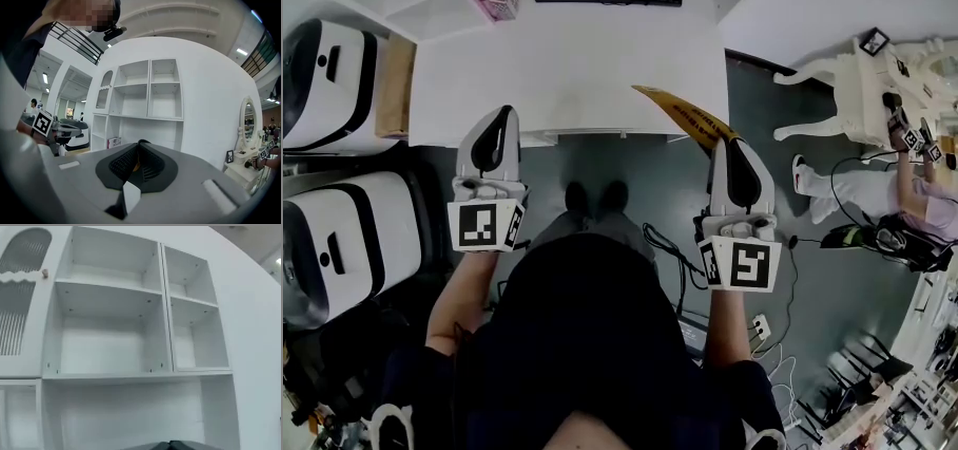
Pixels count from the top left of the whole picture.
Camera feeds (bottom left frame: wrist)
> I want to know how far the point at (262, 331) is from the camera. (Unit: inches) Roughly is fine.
42 in
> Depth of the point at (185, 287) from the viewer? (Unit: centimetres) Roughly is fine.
100 cm
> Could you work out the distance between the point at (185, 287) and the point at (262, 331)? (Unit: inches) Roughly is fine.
29 in
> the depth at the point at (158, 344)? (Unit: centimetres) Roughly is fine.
62 cm
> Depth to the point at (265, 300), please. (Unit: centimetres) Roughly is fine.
124 cm
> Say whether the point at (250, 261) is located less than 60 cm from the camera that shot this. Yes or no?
no
